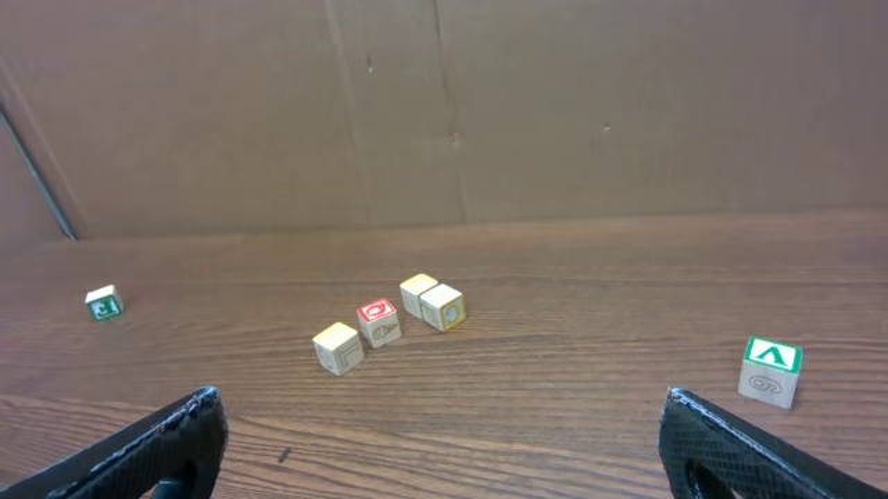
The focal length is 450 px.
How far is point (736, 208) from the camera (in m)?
0.551
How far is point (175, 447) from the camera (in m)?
0.078
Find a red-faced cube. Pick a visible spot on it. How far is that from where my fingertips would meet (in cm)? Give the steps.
Where the fingertips would meet: pixel (439, 412), depth ≈ 9.5 cm
Red-faced cube: pixel (378, 318), depth ≈ 41.4 cm
Ahead = object depth − fingertip depth = 41.4 − 9.5 = 31.9 cm
Right of the fingertips ≈ -5.7 cm
Down from the fingertips ≈ 3.0 cm
Total distance = √(ahead² + right² + down²) = √(31.9² + (-5.7)² + 3.0²) = 32.5 cm
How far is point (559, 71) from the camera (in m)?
0.538
